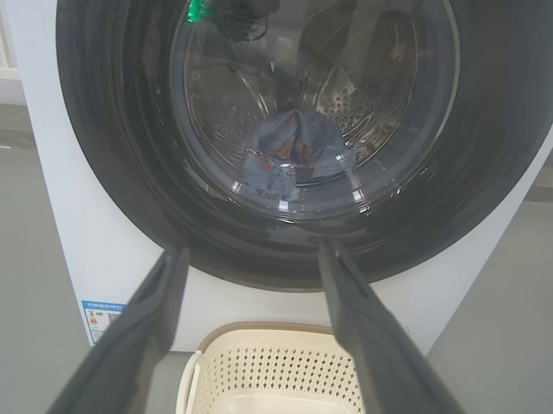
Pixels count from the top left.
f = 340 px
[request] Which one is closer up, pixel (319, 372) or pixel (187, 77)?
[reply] pixel (187, 77)
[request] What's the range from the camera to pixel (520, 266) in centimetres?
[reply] 100.7
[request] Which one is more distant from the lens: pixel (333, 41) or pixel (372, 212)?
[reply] pixel (372, 212)
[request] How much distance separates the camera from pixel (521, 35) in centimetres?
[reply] 32.6
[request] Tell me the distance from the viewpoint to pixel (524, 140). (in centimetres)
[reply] 37.1
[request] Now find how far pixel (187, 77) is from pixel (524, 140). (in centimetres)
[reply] 37.3
